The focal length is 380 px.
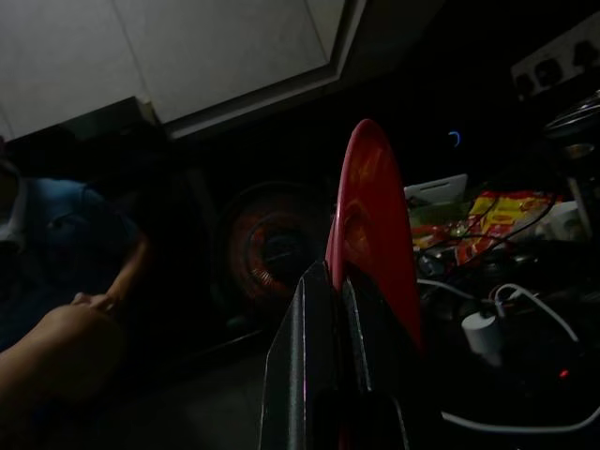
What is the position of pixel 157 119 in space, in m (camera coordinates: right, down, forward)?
(-0.414, -0.279, 1.100)

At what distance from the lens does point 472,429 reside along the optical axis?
0.348 metres

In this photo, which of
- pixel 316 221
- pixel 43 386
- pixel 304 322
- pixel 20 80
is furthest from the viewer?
pixel 20 80

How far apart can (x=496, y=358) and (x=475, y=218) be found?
505mm

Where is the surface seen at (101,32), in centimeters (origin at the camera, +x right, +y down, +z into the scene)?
(-57.7, -53.3, 110.6)

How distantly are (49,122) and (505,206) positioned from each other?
1226mm

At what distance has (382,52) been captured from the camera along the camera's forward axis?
98.5 centimetres

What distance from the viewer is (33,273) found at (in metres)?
0.915

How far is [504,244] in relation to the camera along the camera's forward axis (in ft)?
2.235

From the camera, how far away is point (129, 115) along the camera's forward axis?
996mm

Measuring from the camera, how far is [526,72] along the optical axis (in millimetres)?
793

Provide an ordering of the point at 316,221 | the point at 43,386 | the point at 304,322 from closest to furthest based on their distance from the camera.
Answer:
the point at 304,322 → the point at 43,386 → the point at 316,221

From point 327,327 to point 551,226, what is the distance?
0.739 metres

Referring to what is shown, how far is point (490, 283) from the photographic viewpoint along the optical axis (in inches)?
24.22

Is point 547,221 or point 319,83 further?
point 319,83

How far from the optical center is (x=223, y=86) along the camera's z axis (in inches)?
43.70

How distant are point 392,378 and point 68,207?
106.8 cm

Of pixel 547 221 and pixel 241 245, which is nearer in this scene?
pixel 547 221

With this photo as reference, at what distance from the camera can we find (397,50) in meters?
1.014

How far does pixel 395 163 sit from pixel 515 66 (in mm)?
800

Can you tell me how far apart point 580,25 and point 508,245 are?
38.8cm

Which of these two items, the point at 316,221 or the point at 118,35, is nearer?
the point at 316,221

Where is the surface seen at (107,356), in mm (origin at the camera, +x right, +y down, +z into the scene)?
(-383, 280, 750)
